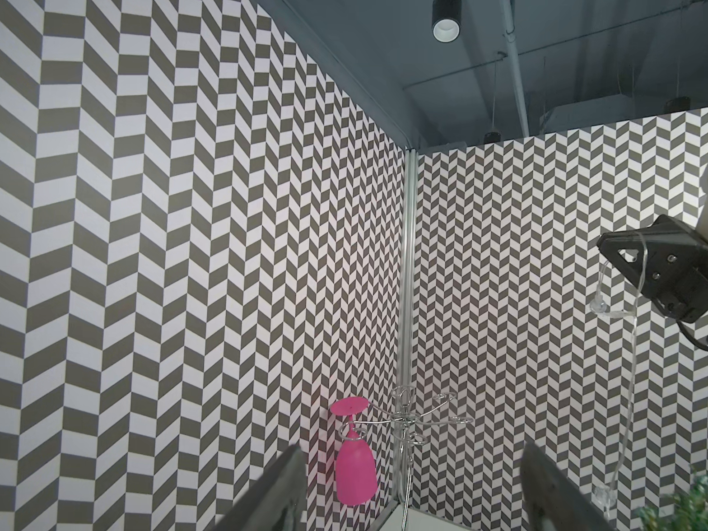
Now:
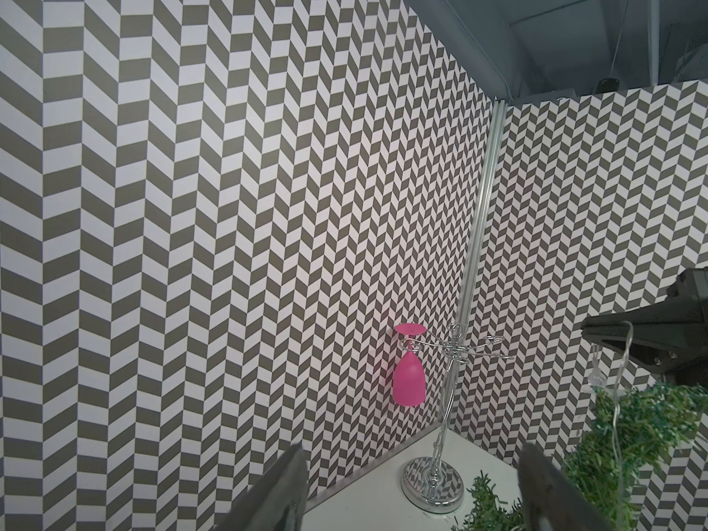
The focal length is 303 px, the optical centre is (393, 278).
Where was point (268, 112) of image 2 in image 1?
[123, 161]
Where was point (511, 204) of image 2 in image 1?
[437, 248]
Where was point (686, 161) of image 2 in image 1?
[583, 197]
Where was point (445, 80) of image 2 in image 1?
[357, 128]
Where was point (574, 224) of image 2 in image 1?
[499, 262]
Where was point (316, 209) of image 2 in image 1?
[211, 283]
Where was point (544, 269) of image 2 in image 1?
[479, 309]
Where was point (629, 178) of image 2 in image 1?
[539, 215]
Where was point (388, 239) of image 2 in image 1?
[312, 304]
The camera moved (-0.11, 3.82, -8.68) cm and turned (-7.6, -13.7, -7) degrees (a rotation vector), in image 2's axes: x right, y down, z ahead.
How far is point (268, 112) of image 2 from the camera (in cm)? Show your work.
In image 1: (123, 161)
Lens distortion: small, but non-square pixels can throw off triangulation
Depth ≈ 42.7 cm
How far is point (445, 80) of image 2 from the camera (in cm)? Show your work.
In image 1: (357, 128)
Lens distortion: small, but non-square pixels can throw off triangulation
Depth ≈ 70.5 cm
